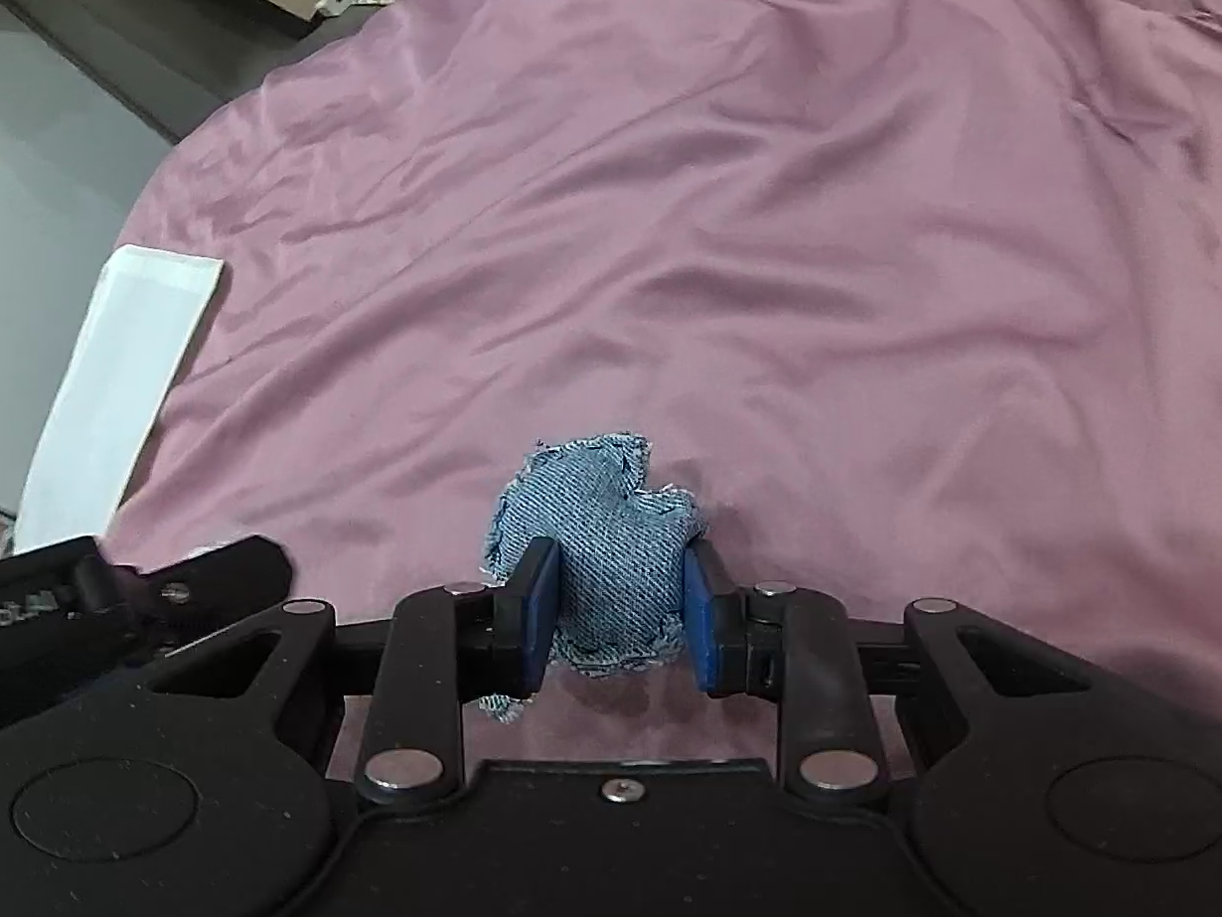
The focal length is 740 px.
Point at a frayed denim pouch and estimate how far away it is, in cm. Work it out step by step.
Position in the image: (603, 537)
Edges: (589, 676), (596, 436)
Span in pixels = √((596 - 589)² + (676 - 436)²) = 240 px
Real span ≈ 4.8 cm
Depth = focal length × real span / span in pixels = 740 × 4.8 / 240 = 14.8 cm
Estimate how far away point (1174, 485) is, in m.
0.131
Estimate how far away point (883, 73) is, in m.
0.229
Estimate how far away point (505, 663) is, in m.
0.093
